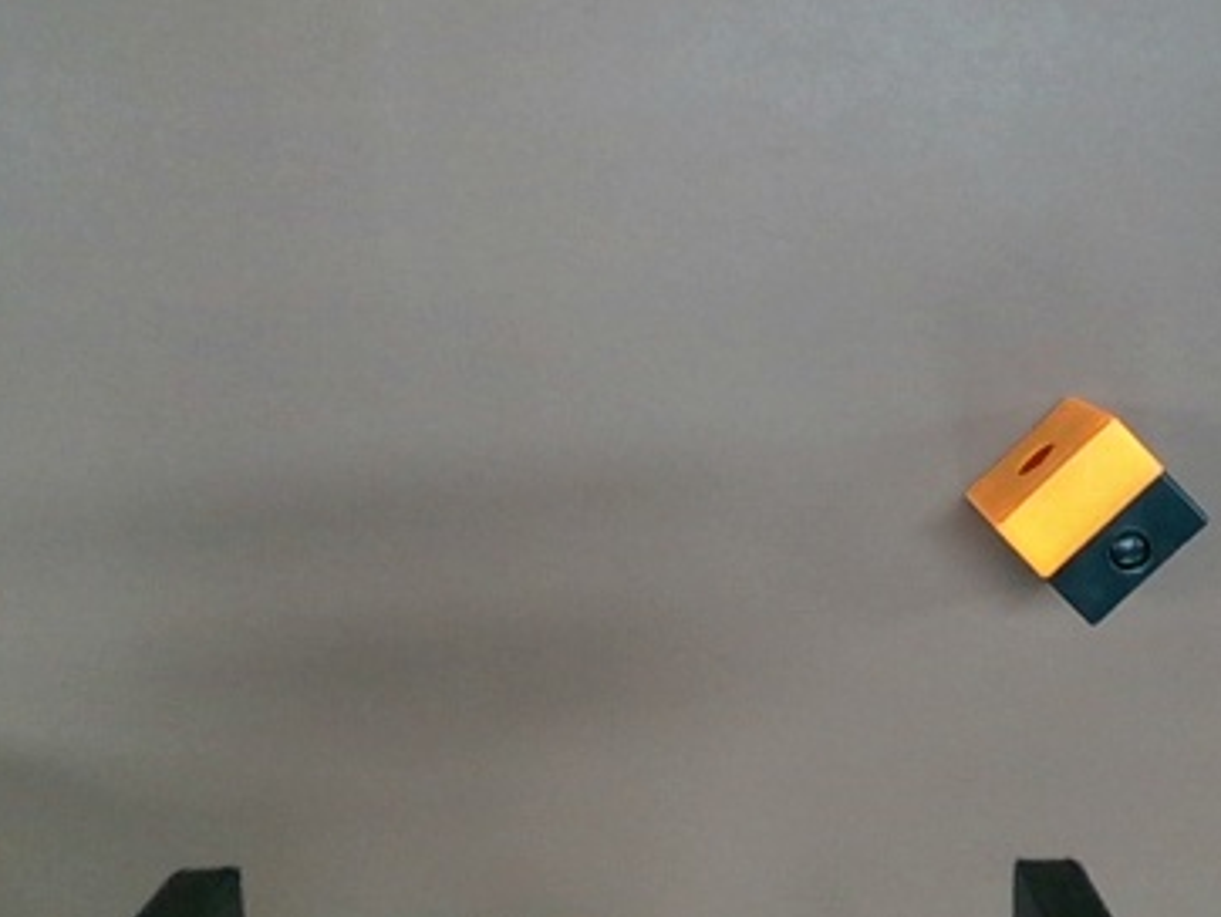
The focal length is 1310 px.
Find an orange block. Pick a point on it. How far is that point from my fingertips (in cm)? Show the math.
Where the fingertips would meet: at (630, 881), depth ≈ 16.4 cm
Orange block: at (1064, 483), depth ≈ 57.4 cm
Forward = object depth - fingertip depth = 57.4 - 16.4 = 41.0 cm
Right of the fingertips ≈ 16.4 cm
Down from the fingertips ≈ -2.6 cm
Total distance = √(forward² + right² + down²) = √(41.0² + 16.4² + (-2.6)²) = 44.2 cm
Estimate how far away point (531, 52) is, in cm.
61.8
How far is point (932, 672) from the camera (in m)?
0.663
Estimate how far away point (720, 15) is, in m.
0.616
